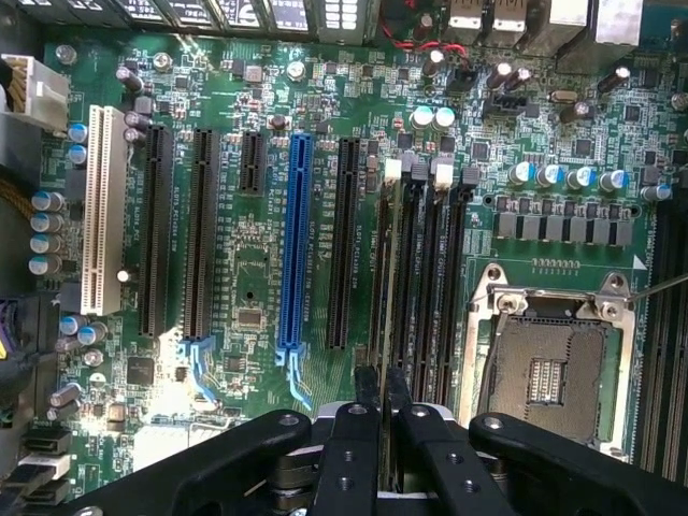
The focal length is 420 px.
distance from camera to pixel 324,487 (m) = 0.075
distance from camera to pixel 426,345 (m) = 0.185
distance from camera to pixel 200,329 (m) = 0.177
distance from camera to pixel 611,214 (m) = 0.186
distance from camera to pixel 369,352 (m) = 0.186
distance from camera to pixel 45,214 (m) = 0.175
